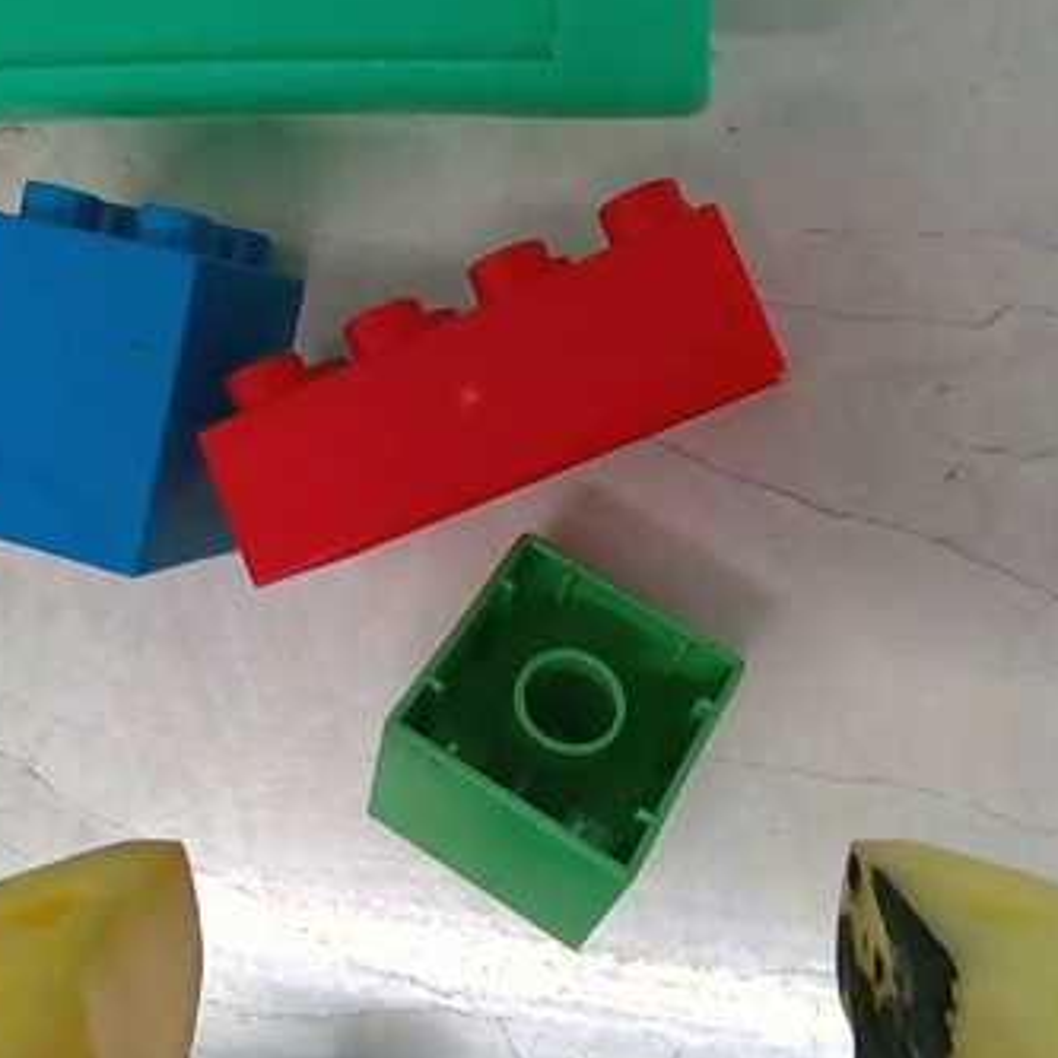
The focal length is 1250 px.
- Which of the red lego at <452, 408> or the green brick at <551, 732> would a wiper moving upward from the image's bottom border reach sooner?
= the green brick
- Which is nearer the left edge of the frame, the red lego at <452, 408> or the blue brick at <100, 319>?
= the blue brick
- If this photo were rotated 90 degrees counterclockwise, would the blue brick at <100, 319> be above or below the green brick at <551, 732>?
= below
